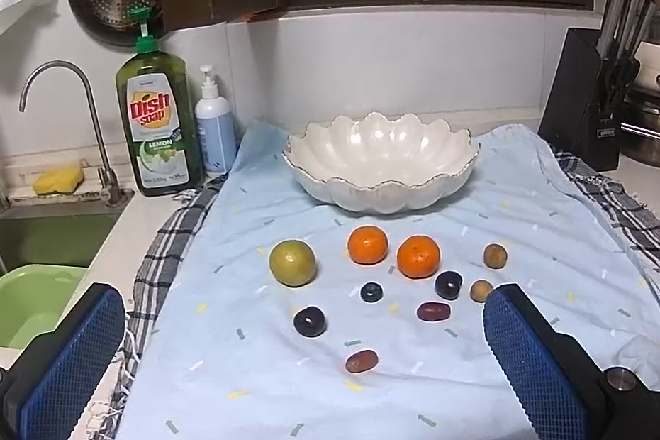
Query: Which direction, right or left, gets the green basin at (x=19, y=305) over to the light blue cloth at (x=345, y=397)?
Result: Right
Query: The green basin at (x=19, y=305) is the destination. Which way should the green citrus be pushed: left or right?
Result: Left
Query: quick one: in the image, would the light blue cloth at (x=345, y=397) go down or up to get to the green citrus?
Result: Up
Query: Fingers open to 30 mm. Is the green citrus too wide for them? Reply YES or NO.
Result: YES
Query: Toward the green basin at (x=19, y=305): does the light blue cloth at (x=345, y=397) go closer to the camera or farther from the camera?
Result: Farther
